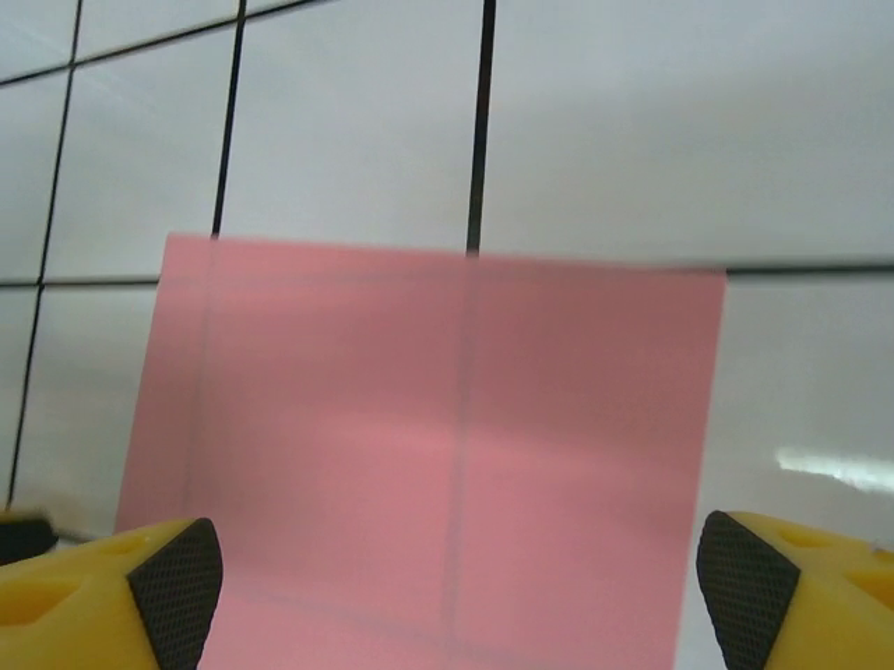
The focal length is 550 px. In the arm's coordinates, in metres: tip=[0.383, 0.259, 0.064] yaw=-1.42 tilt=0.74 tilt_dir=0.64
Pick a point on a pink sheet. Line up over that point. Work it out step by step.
Pink sheet: at (439, 450)
Going straight down, the gripper lands at: (539, 508)
Offset right in the image ≈ -0.028 m
Offset up in the image ≈ 0.014 m
Image right, in the arm's axes = (cos(yaw), sin(yaw)) = (cos(-1.42), sin(-1.42)) = (0.150, -0.989)
Image up, in the arm's axes = (-sin(yaw), cos(yaw)) = (0.989, 0.150)
Move = offset right × image right + offset up × image up = -0.028 × (0.150, -0.989) + 0.014 × (0.989, 0.150) = (0.010, 0.030) m
New position = tip + move = (0.383, 0.259) + (0.010, 0.030) = (0.393, 0.289) m
Length of the move = √(0.010² + 0.030²) = 0.032 m
Lined up to begin with (within 0.02 m)? 0.032 ≥ 0.02, so no
